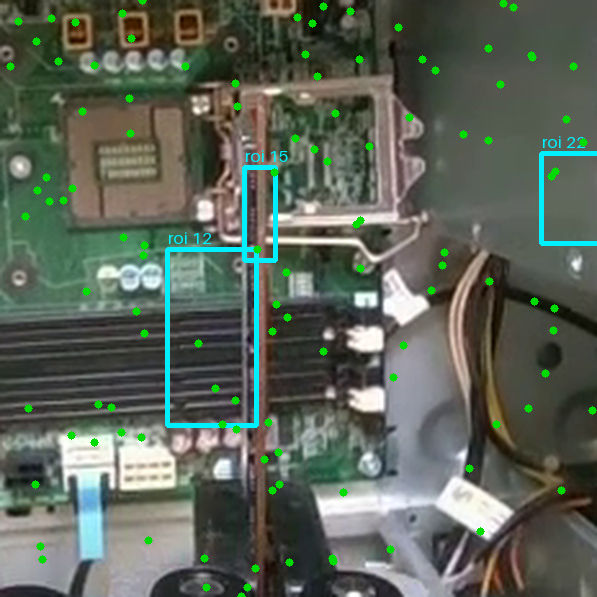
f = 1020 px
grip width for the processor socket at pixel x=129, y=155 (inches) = 1.6
